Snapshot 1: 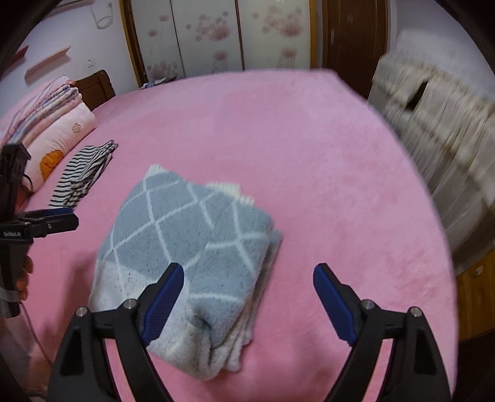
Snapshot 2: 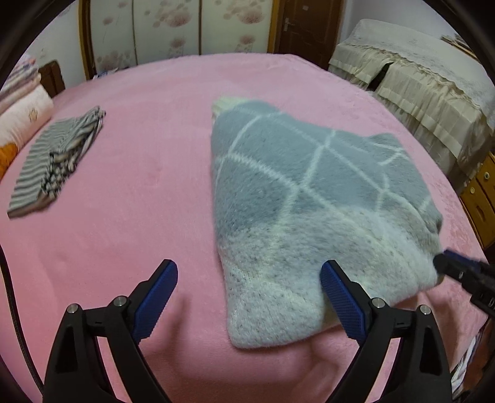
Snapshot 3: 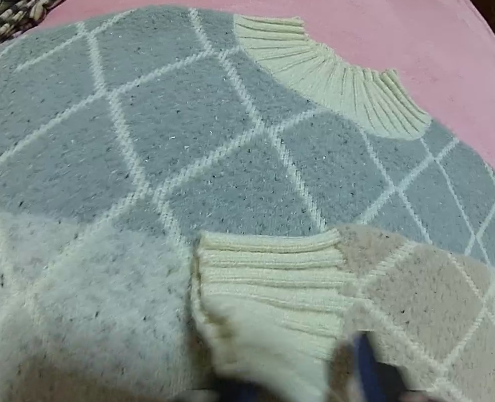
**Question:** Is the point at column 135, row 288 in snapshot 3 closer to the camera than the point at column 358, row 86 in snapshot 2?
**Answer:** yes

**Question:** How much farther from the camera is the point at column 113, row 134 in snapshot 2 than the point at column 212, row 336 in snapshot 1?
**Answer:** 15 cm

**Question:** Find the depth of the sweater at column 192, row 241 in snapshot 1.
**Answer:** 21 cm

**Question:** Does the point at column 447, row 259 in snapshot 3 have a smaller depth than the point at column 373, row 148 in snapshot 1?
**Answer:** yes

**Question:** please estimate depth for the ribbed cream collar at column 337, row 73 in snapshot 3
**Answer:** 21 cm

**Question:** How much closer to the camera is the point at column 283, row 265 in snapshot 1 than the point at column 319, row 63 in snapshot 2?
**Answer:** 178 cm

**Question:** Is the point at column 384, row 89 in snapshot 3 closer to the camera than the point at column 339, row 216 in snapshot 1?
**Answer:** yes

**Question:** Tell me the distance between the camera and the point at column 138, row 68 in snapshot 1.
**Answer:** 155 cm

